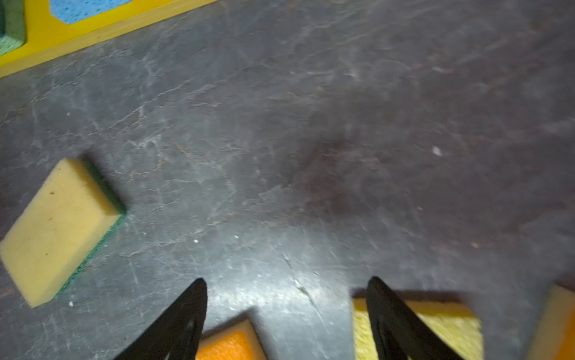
Input: Imagine someone sliding the smooth pale yellow foam block at pixel (70, 214) over to the sponge at pixel (234, 344). Right or left, in the image?
Output: Right
Input: The sponge at pixel (234, 344) remains still. In the picture, must the smooth pale yellow foam block at pixel (70, 214) travel down or up to get to it?
Output: Down
